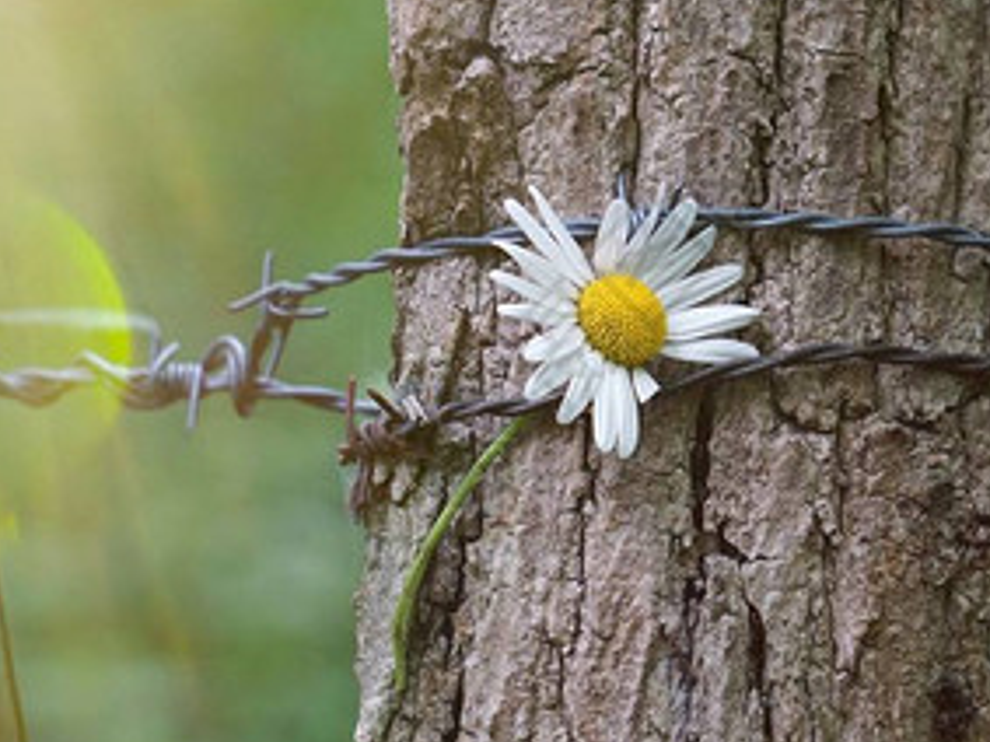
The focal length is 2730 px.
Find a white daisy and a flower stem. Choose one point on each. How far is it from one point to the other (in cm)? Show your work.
White daisy: at (617, 309), depth ≈ 49.5 cm
Flower stem: at (432, 551), depth ≈ 51.9 cm
Offset across the image ≈ 5.8 cm
Depth offset = 51.9 − 49.5 = 2.4 cm
Distance = √(offset across the image² + depth offset²) = √(5.8² + 2.4²) = 6.3 cm
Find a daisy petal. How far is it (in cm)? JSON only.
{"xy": [564, 239], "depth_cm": 49.7}
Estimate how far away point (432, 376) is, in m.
0.527
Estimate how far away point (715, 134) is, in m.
0.507
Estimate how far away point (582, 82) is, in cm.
51.2
